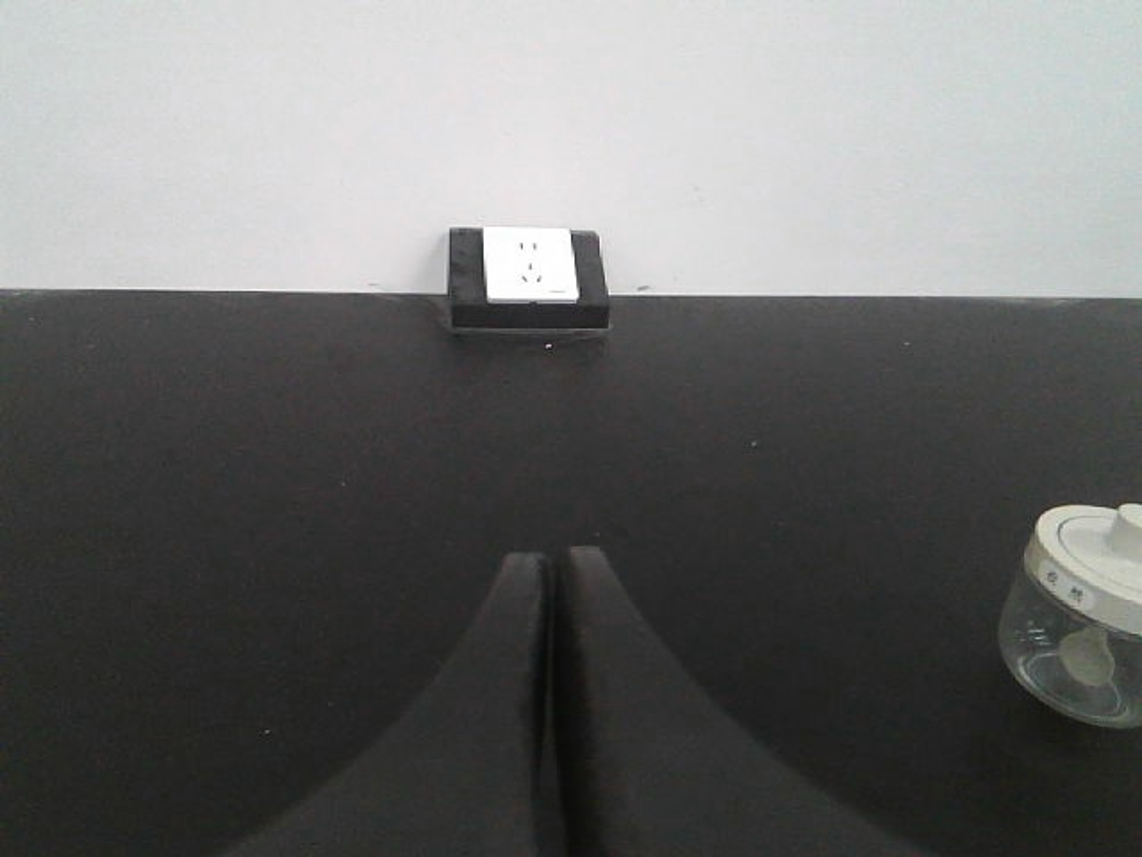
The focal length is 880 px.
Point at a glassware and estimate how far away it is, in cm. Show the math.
Pixel: (1080, 613)
Endpoints: (1069, 506), (1069, 716)
Apparent size = 716 - 506 = 210 px
Physical size ~ 9.9 cm
Depth = focal length * physical size / apparent size = 880 * 9.9 / 210 = 41.5 cm
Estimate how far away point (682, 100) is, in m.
0.831
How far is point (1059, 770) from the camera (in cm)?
40.0
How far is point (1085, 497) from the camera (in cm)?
61.8
